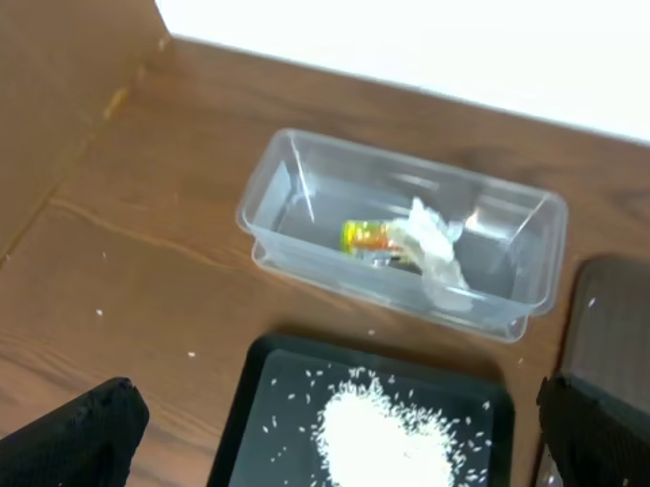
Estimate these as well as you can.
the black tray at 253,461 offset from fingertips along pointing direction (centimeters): 23.2
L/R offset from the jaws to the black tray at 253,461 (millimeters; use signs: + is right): -84
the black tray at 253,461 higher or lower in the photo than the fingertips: lower
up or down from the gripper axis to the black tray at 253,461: down
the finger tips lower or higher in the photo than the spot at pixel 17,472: higher
